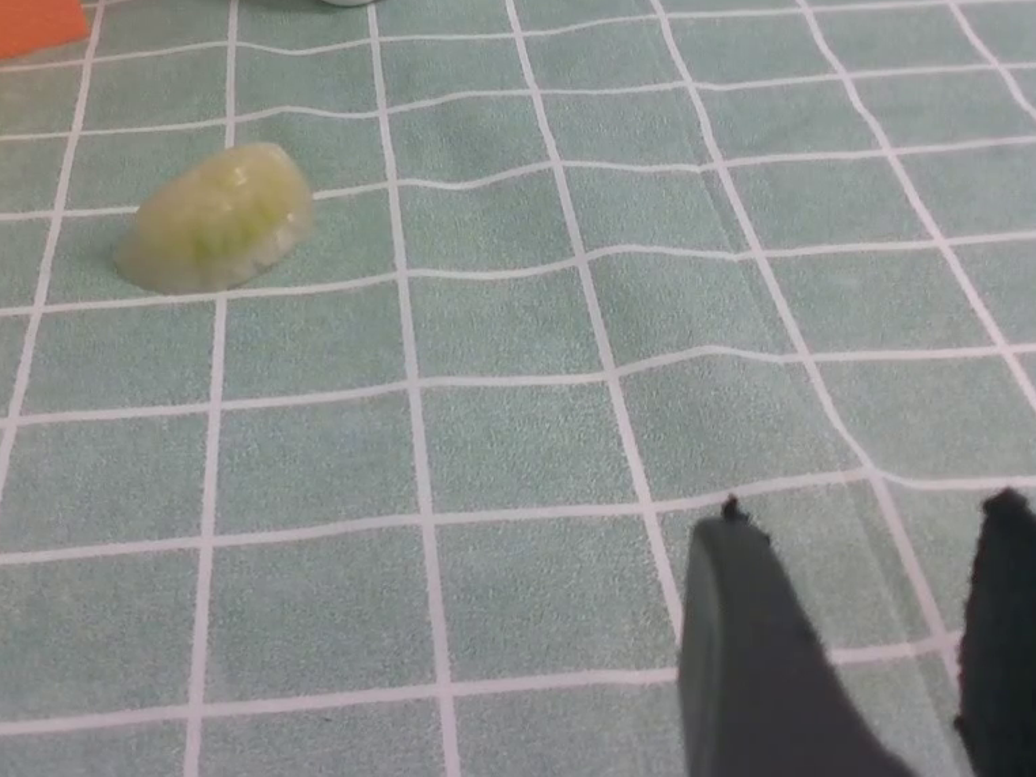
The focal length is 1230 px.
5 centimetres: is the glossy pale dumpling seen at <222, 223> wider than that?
nope
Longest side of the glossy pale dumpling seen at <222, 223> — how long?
Probably 5.4 centimetres.
